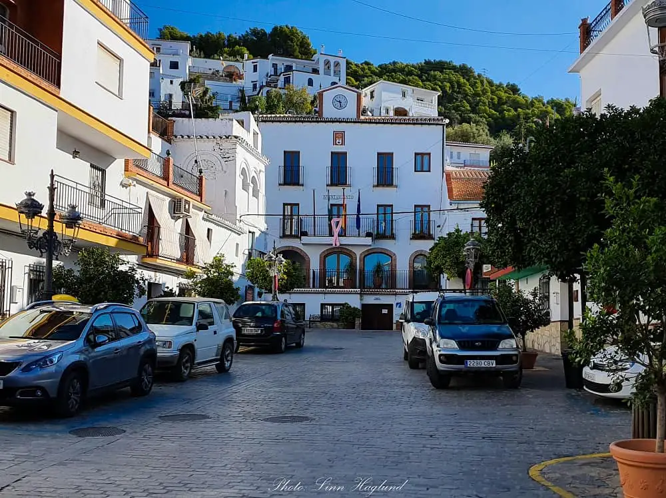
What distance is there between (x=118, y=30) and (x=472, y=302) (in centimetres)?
1389

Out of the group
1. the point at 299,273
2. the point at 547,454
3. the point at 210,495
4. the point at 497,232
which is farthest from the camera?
the point at 299,273

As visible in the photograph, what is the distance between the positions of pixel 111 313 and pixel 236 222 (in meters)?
29.9

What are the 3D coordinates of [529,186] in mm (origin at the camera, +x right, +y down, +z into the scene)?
(3776, -1212, 14547)

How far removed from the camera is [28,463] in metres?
8.12

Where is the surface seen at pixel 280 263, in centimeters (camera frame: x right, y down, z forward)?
(-296, 85, 4278)

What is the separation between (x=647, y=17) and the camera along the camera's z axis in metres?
11.7

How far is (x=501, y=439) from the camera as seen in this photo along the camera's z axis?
998 centimetres

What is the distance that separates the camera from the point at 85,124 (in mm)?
21125

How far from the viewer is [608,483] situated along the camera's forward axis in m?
7.45

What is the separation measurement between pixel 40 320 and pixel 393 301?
40.8 meters

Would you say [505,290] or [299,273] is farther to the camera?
[299,273]

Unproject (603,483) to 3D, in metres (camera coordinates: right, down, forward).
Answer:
(2.66, 2.31, 7.43)

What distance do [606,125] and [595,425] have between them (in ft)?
21.0

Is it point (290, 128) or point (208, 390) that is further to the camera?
point (290, 128)

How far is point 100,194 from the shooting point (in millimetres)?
24734

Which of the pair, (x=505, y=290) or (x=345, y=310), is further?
(x=345, y=310)

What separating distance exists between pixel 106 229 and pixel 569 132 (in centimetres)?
1434

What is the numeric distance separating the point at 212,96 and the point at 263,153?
70.6 feet

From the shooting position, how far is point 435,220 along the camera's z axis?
5369cm

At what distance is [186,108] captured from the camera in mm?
63625

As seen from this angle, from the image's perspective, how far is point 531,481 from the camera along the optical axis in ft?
24.8

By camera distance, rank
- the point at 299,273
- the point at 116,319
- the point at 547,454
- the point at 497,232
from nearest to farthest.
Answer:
the point at 547,454, the point at 116,319, the point at 497,232, the point at 299,273
